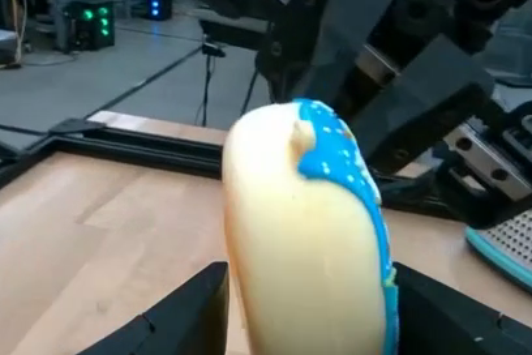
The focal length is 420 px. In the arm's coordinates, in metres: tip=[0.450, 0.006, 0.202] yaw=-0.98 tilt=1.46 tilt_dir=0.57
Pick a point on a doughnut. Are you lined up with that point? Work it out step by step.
Doughnut: at (310, 270)
Going straight down, the gripper lands at: (303, 276)
Error right in the picture ~ -0.004 m
Error up in the picture ~ -0.024 m
Picture right, in the arm's axes = (cos(yaw), sin(yaw)) = (cos(-0.98), sin(-0.98)) = (0.557, -0.830)
Picture up, in the arm's axes = (-sin(yaw), cos(yaw)) = (0.830, 0.557)
Move = error right * picture right + error up * picture up = -0.004 * (0.557, -0.830) + (-0.024) * (0.830, 0.557) = (-0.022, -0.010) m
Target = tip + move = (0.450, 0.006) + (-0.022, -0.010) = (0.428, -0.004) m
Distance to move = sqrt((-0.022)**2 + (-0.010)**2) = 0.024 m
Lined up (within 0.02 m)? 0.024 >= 0.02, so no
